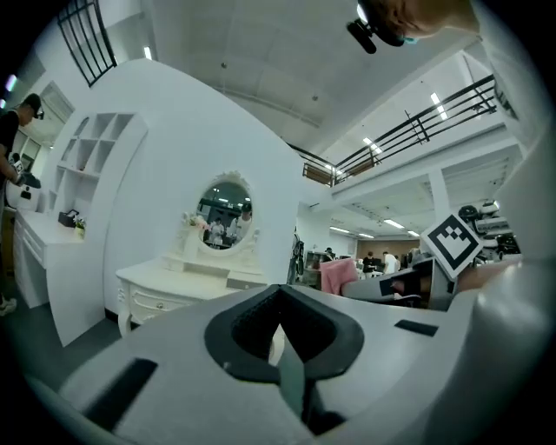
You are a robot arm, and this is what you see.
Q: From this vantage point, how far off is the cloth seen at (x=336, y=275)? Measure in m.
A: roughly 0.18 m
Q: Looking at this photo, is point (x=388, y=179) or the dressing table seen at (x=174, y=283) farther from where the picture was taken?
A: point (x=388, y=179)
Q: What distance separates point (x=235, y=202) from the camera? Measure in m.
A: roughly 1.09 m
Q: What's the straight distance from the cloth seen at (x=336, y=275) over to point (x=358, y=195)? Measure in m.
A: roughly 2.94 m
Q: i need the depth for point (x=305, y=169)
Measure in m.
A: roughly 3.32 m
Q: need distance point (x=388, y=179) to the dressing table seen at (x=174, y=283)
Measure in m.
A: roughly 3.03 m
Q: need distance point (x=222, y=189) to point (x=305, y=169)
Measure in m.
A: roughly 2.80 m
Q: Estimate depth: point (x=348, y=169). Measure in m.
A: roughly 3.08 m
